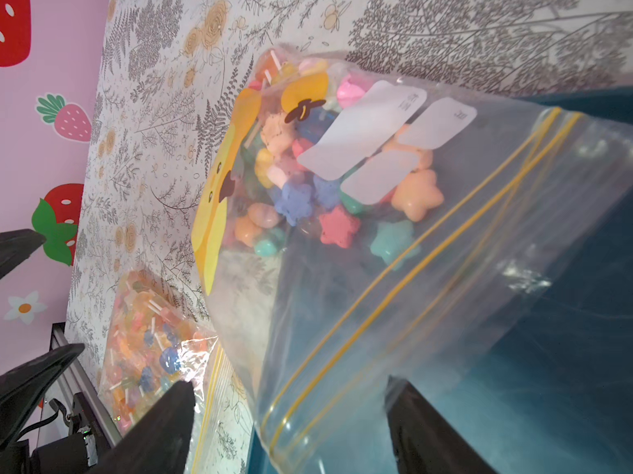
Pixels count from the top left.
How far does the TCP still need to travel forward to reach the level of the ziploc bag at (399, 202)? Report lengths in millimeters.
62 millimeters
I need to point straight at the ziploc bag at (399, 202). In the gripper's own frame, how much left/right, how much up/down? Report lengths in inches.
2.0 inches right / 1.8 inches up
